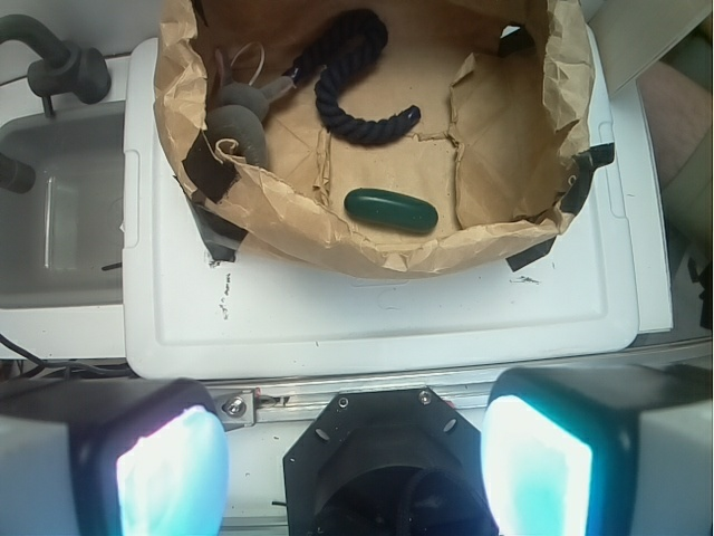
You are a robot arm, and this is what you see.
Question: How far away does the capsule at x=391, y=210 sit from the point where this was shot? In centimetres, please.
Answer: Maybe 27.5cm.

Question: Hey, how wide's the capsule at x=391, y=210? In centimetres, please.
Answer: Best guess: 3.0cm.

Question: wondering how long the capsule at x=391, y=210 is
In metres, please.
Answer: around 0.072m

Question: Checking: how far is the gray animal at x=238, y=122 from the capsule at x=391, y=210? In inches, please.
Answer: Estimated: 5.0in.

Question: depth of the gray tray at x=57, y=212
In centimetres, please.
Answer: That's 30.7cm.

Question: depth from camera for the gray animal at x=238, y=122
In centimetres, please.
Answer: Around 25.9cm.

